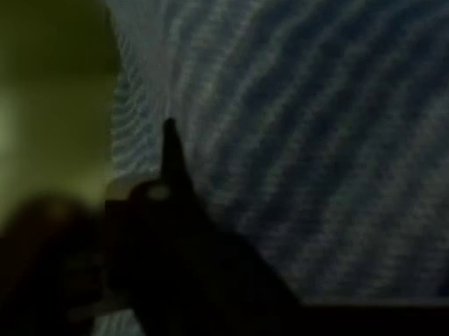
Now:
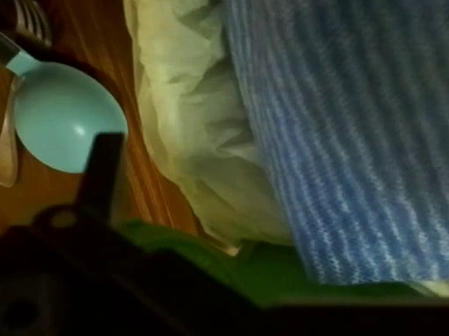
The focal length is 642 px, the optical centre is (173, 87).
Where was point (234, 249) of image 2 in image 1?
out of view
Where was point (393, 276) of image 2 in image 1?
hidden
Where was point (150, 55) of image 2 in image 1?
out of view
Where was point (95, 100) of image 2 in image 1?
out of view
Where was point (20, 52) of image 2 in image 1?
out of view
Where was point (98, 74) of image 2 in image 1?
out of view
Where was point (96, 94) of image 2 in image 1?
out of view
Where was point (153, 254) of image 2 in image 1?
on the gripper
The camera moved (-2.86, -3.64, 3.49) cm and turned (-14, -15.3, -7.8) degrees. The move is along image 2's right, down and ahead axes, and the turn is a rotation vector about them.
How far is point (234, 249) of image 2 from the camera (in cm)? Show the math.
Same point in image 1: out of view, so can't triangulate
Estimated depth ≈ 26.0 cm
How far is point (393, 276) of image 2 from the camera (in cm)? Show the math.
Same point in image 1: hidden, so can't triangulate
Estimated depth ≈ 20.9 cm
